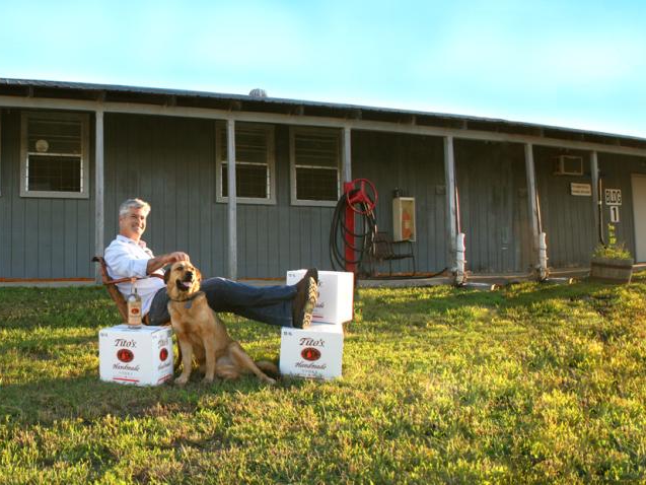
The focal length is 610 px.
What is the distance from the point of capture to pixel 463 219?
35.5 ft

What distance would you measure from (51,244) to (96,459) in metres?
6.54

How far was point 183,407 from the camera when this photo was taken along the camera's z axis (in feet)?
9.93

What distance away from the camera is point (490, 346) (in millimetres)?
4847

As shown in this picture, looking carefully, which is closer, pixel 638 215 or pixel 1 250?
pixel 1 250

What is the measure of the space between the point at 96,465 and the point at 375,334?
3224 millimetres

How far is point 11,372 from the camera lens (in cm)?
367

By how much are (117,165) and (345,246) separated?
138 inches

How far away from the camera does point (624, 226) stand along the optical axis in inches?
494

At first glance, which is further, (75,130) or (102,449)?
(75,130)

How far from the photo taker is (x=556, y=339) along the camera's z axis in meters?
5.16

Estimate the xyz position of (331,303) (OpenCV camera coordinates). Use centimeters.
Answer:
(5, 42, 414)

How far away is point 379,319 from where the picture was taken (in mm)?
6028

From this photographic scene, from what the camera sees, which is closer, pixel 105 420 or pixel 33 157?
pixel 105 420

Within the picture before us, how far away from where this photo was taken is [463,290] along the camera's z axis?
816 centimetres

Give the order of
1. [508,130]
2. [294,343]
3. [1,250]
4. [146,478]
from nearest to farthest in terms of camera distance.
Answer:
[146,478], [294,343], [1,250], [508,130]

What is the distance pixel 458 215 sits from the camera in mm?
9964

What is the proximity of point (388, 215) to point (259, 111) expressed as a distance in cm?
299

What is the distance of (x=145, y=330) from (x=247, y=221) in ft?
18.6

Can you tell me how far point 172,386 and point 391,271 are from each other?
269 inches

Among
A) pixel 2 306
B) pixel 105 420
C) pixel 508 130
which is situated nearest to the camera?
pixel 105 420

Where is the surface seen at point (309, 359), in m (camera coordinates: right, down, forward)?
(-0.08, 0.71, 3.66)

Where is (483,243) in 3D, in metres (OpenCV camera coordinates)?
(2.83, 0.01, 10.94)
